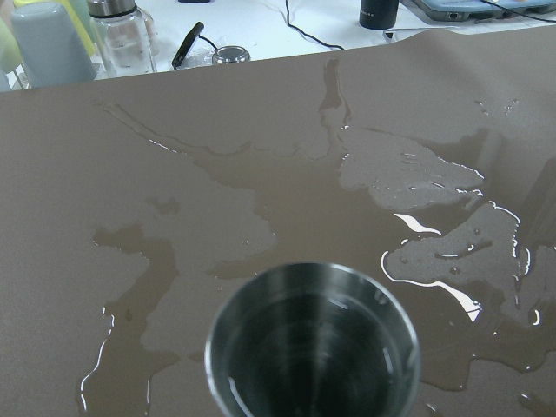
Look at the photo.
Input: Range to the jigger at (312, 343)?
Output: ~11.8 cm
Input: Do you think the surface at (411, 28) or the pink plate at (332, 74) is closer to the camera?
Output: No pink plate visible
